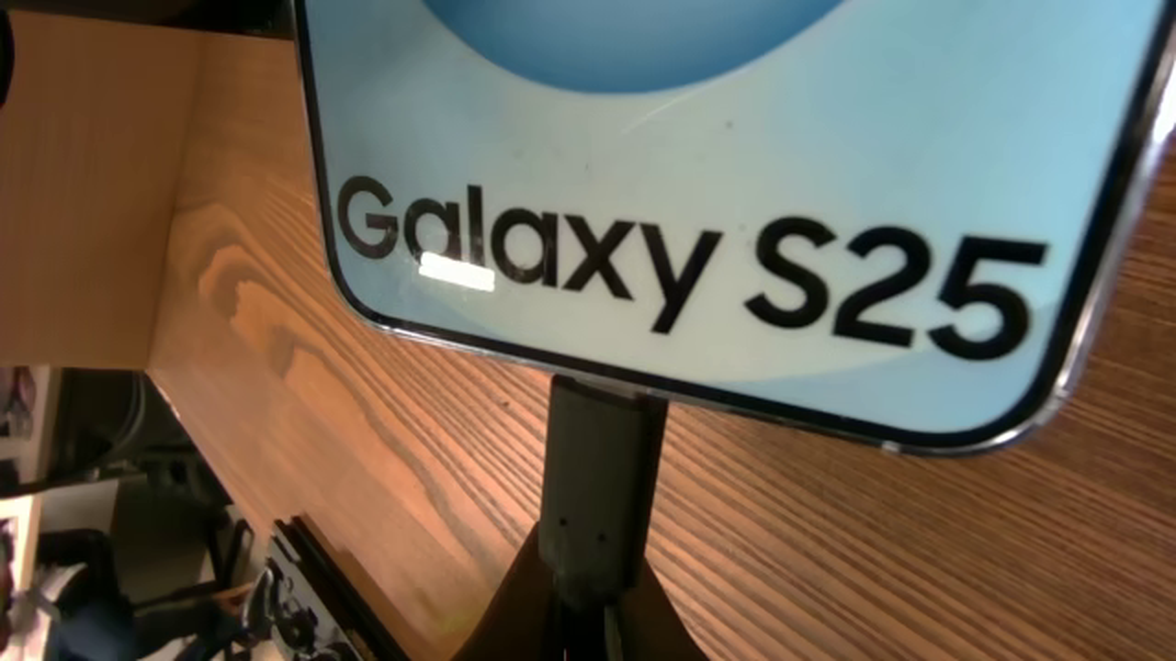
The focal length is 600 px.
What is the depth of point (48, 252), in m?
0.596
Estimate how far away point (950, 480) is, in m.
0.190
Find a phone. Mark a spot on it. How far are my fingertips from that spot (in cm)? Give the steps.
Where the fingertips would meet: pixel (581, 547), depth ≈ 9.5 cm
Phone: pixel (765, 208), depth ≈ 4.5 cm
Forward = object depth - fingertip depth = 4.5 - 9.5 = -5.0 cm
Right of the fingertips ≈ 1.4 cm
Down from the fingertips ≈ -4.4 cm
Straight-line distance = √(forward² + right² + down²) = √((-5.0)² + 1.4² + (-4.4)²) = 6.8 cm
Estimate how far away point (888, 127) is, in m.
0.040
